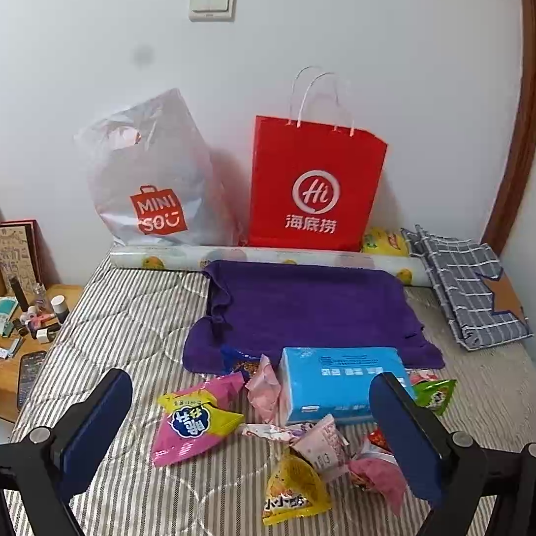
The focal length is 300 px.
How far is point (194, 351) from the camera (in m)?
0.376
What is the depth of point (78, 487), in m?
0.060
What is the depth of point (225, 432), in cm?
28.6
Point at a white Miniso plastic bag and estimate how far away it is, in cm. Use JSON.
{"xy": [155, 186], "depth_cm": 47.1}
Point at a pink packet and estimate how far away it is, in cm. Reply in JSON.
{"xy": [264, 388], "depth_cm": 32.5}
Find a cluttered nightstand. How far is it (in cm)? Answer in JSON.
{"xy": [4, 395], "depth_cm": 46.9}
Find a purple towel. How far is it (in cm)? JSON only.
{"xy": [262, 308], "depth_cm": 49.1}
